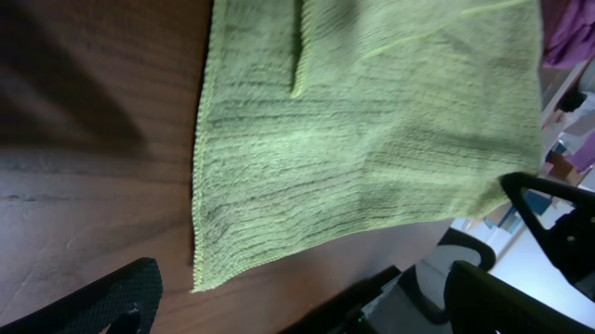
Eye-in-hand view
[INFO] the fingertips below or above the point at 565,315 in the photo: Above.
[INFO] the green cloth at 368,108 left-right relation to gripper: Right.
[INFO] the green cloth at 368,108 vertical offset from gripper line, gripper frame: Up: 20 mm.
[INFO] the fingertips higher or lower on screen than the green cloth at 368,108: Lower.
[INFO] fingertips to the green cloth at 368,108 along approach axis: 123 mm.
